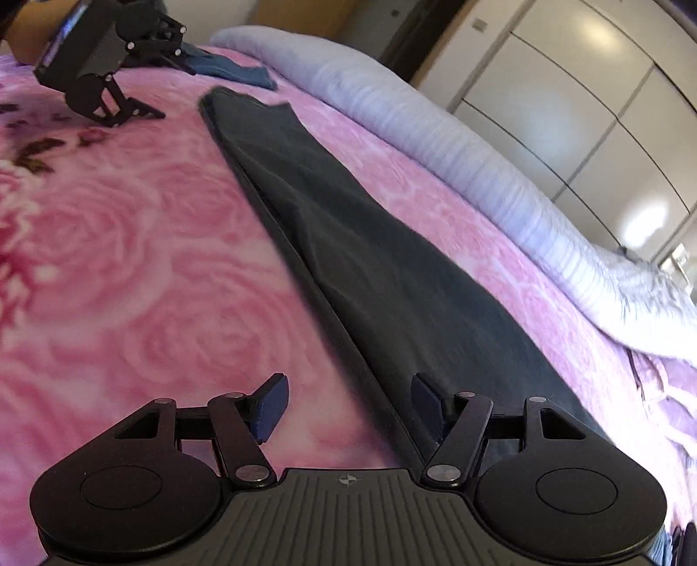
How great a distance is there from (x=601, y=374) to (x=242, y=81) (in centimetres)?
89.6

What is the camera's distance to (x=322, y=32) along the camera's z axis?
1385 mm

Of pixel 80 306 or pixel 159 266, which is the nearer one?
pixel 80 306

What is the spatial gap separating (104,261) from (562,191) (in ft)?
6.176

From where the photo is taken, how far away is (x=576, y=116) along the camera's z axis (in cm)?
116.7

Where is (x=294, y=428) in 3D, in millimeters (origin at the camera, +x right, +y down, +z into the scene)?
(-25, 68, 150)

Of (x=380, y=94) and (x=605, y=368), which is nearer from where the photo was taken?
(x=605, y=368)

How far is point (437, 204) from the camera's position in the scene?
0.525 m

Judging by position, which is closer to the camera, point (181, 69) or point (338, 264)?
point (338, 264)

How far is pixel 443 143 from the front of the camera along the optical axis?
62.1 cm

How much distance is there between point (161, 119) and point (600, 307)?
86.2cm

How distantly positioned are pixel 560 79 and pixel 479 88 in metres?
0.489

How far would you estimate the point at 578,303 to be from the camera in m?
0.581

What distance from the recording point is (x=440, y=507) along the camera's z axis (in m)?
0.045

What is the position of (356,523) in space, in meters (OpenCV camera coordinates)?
(0.002, 0.038, 0.043)

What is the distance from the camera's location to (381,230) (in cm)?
31.4

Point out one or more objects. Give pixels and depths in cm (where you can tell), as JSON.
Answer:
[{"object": "pink floral blanket", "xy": [131, 261], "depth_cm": 15.5}, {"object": "dark trousers", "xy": [375, 244]}]

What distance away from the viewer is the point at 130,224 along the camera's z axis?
16.9 cm
